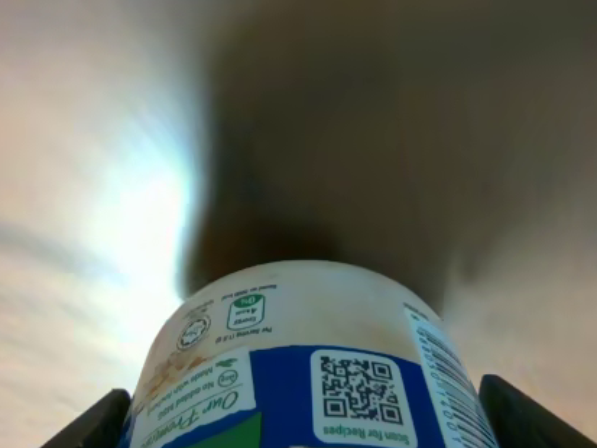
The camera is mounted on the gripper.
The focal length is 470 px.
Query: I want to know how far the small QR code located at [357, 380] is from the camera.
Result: 7 cm
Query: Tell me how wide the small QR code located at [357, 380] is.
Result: 1 cm
